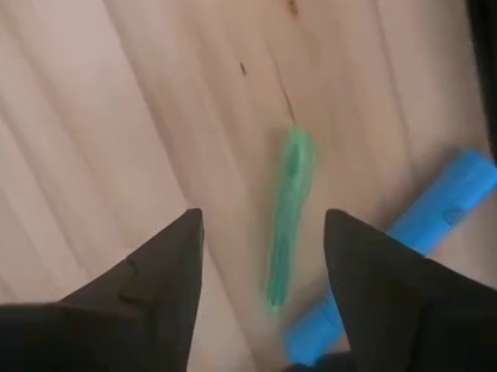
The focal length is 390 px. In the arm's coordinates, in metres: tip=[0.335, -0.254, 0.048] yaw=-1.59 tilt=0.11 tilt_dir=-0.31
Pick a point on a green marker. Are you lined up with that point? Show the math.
Green marker: at (287, 212)
Where the gripper would land: (250, 170)
Offset right in the image: about 0.016 m
Offset up in the image: about -0.019 m
Image right, in the arm's axes = (cos(yaw), sin(yaw)) = (cos(-1.59), sin(-1.59)) = (-0.019, -1.000)
Image up, in the arm's axes = (-sin(yaw), cos(yaw)) = (1.000, -0.019)
Move = offset right * image right + offset up * image up = 0.016 * (-0.019, -1.000) + (-0.019) * (1.000, -0.019) = (-0.019, -0.016) m
Goal = tip + move = (0.335, -0.254) + (-0.019, -0.016) = (0.316, -0.270) m
Distance to move = sqrt((-0.019)^2 + (-0.016)^2) = 0.025 m
Lined up (within 0.02 m)? 0.025 >= 0.02, so no
